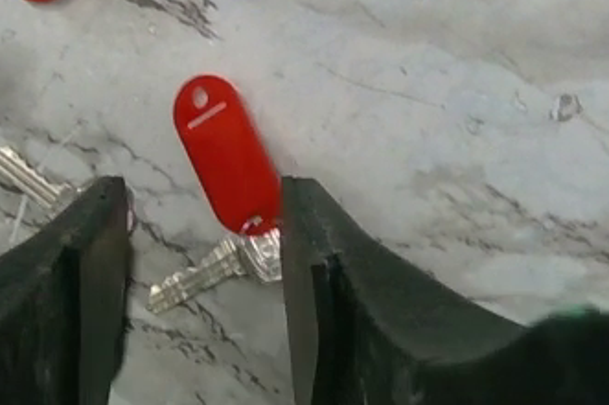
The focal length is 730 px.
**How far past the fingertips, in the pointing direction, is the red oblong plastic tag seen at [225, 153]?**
1.5 inches

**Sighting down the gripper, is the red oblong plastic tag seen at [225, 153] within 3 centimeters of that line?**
nope

